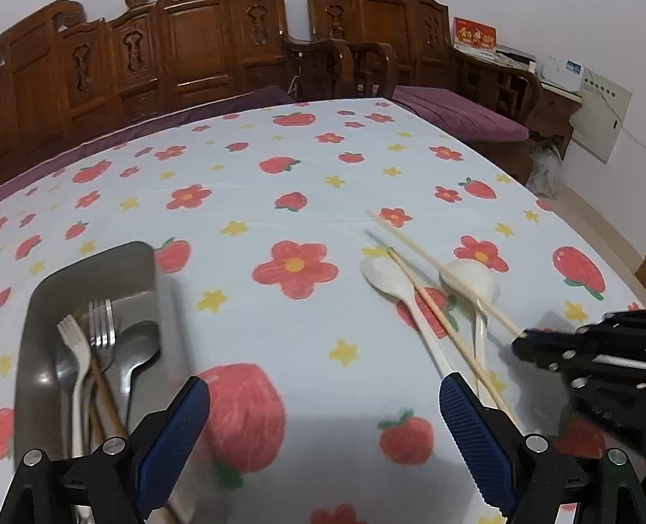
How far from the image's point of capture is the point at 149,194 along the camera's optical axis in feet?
1.222

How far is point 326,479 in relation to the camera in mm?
153

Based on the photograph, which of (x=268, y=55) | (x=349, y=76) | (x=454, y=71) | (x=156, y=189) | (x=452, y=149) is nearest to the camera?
(x=156, y=189)

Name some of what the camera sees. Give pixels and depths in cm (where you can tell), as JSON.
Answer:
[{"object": "white cloth", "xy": [294, 197], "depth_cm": 35.6}, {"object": "steel tray", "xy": [44, 354]}, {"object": "floor", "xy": [603, 238]}]

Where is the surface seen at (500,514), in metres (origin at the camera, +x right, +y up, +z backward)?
(0.109, -0.150, -0.127)

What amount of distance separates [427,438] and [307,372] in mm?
91

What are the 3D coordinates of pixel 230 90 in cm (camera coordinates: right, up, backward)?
(-35.4, 66.8, -108.1)

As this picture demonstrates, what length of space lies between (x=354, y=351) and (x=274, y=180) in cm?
24.7

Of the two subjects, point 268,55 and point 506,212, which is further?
point 268,55

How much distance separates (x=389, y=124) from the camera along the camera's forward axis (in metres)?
0.550

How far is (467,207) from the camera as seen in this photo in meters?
0.354

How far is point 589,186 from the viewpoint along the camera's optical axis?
4.086 ft

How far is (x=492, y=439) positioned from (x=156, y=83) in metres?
1.340

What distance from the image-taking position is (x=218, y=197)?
1.174 ft

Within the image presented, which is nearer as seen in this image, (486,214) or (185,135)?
(486,214)

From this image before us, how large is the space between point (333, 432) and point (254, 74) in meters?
1.267

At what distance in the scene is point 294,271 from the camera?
27.2 centimetres

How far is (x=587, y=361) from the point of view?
0.133 metres
